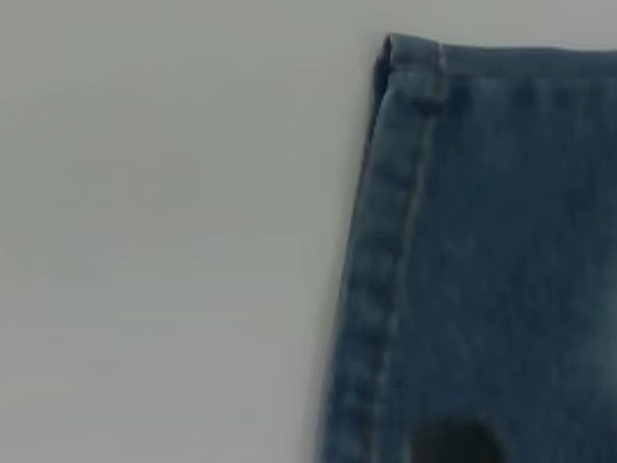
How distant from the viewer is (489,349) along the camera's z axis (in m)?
0.450

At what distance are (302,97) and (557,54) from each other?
0.298ft

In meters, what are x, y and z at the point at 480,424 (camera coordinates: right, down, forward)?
(0.050, 0.056, 0.416)

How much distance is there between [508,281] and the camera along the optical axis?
1.511ft

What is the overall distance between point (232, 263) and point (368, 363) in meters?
0.055

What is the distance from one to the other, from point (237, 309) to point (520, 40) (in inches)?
5.74

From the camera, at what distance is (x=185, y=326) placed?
0.451m

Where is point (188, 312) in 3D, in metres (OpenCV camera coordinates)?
(-0.038, 0.026, 0.453)

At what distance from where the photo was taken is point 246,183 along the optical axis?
47.6 cm

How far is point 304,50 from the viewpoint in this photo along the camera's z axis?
50.2cm

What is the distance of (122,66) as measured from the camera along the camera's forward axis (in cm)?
49.4

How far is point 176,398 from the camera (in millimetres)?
440

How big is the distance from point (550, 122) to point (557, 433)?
111mm

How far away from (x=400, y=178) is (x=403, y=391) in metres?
0.075

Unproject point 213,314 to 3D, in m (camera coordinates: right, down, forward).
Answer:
(-0.030, 0.026, 0.453)

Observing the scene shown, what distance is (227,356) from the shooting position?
447 millimetres

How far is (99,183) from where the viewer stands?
472 millimetres
